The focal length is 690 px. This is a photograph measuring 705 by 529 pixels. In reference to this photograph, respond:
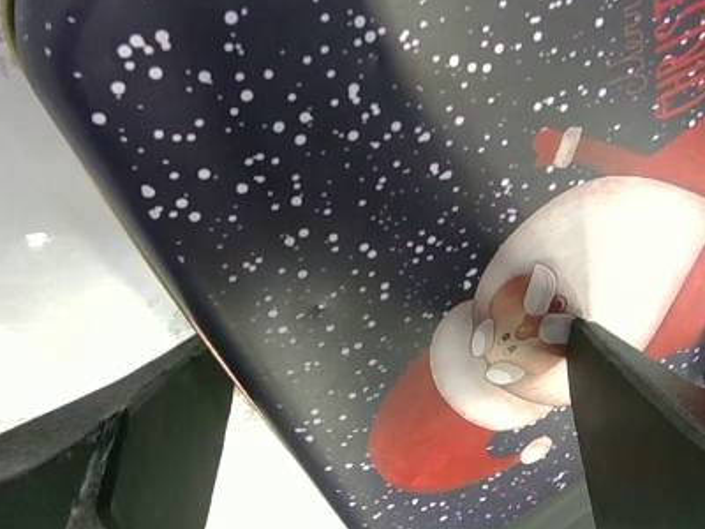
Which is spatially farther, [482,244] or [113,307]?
[113,307]

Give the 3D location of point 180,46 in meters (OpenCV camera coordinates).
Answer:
(-0.020, -0.026, 0.083)

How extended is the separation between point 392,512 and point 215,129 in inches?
4.07

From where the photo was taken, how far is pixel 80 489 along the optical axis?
8.1 centimetres

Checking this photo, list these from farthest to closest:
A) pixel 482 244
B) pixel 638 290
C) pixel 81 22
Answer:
pixel 638 290, pixel 482 244, pixel 81 22

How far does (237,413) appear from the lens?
0.686ft

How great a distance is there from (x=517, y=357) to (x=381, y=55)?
7.5 centimetres

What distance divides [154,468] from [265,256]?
0.035 m

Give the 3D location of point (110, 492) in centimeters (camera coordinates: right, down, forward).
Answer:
(-3.0, 2.9, 8.9)

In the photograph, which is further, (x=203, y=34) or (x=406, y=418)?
(x=406, y=418)

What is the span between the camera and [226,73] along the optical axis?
0.087 metres

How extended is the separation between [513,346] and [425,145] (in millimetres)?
54

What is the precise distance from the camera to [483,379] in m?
0.142

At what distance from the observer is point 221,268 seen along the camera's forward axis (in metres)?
0.102

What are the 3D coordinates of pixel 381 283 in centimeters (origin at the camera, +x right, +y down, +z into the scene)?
(0.5, 0.3, 11.5)

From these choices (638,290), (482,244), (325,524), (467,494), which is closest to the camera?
(482,244)

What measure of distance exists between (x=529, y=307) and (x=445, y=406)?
0.089 feet

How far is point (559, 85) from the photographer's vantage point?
0.106 meters

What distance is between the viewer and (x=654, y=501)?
0.094 meters

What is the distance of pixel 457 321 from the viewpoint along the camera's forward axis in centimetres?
12.8

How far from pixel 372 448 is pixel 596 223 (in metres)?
0.063

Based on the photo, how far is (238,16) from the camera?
0.083 m

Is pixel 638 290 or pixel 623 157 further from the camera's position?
pixel 638 290
